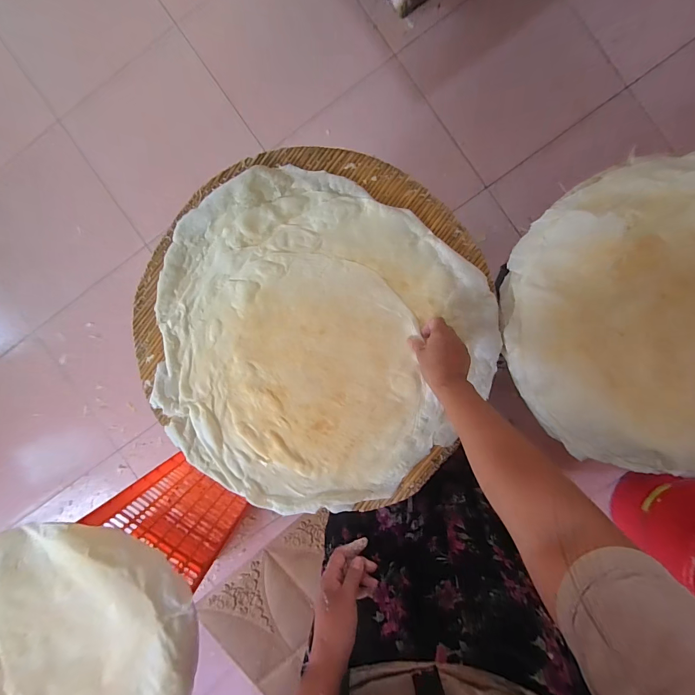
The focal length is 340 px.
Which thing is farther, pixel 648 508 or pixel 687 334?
pixel 648 508

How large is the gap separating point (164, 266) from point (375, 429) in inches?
19.05

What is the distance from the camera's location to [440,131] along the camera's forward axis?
105.2 centimetres

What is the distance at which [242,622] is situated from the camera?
46.35 inches

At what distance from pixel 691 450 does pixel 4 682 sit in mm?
1229

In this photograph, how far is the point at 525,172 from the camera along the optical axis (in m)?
1.051

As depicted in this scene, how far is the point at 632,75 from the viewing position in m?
1.032

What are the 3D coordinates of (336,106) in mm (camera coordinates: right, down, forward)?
(-37, -754, 1062)

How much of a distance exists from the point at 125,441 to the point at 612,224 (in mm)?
1416

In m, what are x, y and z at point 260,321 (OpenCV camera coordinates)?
(-0.158, -0.047, 0.617)

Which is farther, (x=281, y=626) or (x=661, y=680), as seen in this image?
(x=281, y=626)

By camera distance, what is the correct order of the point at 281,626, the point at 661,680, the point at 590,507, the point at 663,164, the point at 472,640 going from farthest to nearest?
1. the point at 281,626
2. the point at 663,164
3. the point at 472,640
4. the point at 590,507
5. the point at 661,680

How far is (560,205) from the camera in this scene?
0.585m

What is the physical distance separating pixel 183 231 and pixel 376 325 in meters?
0.385

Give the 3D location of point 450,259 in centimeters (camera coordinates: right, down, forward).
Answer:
(17.8, -15.3, 59.4)

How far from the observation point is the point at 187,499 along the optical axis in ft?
3.077

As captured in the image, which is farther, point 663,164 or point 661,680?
point 663,164

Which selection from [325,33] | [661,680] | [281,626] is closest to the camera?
[661,680]

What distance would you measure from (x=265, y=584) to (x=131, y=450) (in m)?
0.638

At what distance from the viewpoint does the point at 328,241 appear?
0.601 metres

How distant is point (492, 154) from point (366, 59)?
47.7 centimetres

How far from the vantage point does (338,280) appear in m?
0.602

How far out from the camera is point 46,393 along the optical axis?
1.260 m
